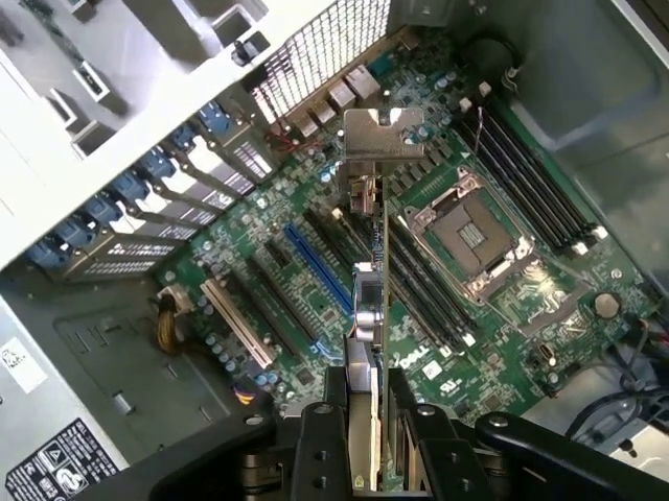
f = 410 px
Which would the camera see as farther away: the gpu near (367, 314) or the CPU socket near (469, 242)? Answer in a sentence.
The CPU socket is farther.
Which of the point at (613, 82) and the point at (282, 133) is at the greater distance from the camera? Answer in a sentence.
The point at (282, 133) is the more distant one.
Seen from the camera, which is farther off, the motherboard near (251, 240) or the point at (496, 461)? Answer in a sentence.
The more distant is the motherboard near (251, 240).
what depth is the point at (444, 98) at
Tell me briefly.
341mm, roughly.
